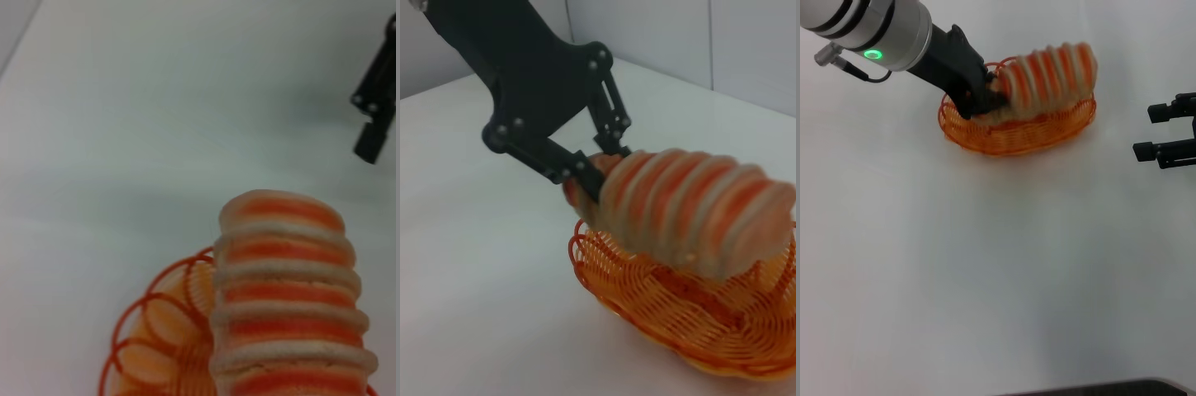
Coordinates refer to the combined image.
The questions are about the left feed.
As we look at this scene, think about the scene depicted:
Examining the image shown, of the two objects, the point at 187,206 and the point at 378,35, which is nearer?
the point at 187,206

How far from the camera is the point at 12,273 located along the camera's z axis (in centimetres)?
35.7

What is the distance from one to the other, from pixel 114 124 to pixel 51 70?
10.6 cm

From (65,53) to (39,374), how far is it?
0.315m

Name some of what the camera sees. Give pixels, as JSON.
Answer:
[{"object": "bread", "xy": [286, 305]}]

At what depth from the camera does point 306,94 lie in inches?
16.71

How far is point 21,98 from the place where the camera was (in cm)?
46.4

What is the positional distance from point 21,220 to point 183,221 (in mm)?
126

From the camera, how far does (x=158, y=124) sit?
0.424 meters

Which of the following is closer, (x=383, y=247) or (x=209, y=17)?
(x=383, y=247)

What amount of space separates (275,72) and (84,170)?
0.606 ft

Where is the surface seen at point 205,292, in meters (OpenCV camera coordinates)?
(0.005, 0.058, 0.308)

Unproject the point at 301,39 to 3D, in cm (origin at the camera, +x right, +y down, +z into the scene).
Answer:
(9.4, -14.4, 46.4)

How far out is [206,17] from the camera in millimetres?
501

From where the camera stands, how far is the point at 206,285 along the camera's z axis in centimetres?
31.0

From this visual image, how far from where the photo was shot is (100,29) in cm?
51.2

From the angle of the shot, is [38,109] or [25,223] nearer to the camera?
[25,223]

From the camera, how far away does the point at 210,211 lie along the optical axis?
14.48 inches
